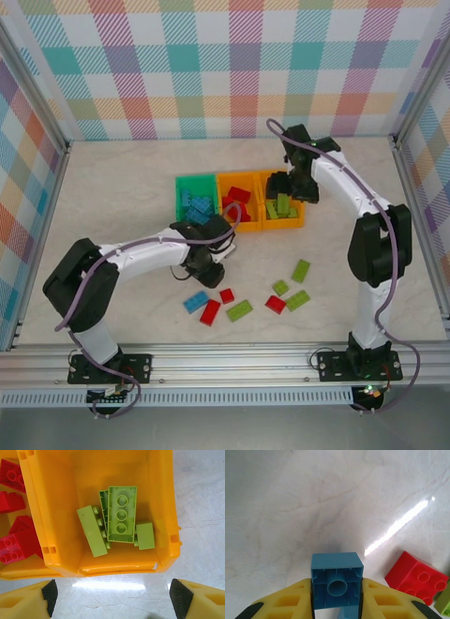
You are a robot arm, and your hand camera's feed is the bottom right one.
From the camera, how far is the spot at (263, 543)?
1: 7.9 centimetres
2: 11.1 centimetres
2
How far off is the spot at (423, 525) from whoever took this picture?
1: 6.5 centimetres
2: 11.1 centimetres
2
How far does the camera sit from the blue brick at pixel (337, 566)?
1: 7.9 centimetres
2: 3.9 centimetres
1
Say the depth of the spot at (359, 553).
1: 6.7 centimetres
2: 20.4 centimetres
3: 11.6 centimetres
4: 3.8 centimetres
3
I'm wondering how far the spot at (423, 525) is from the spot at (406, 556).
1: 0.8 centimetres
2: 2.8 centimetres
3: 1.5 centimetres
2
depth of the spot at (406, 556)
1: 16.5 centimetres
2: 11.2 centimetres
2
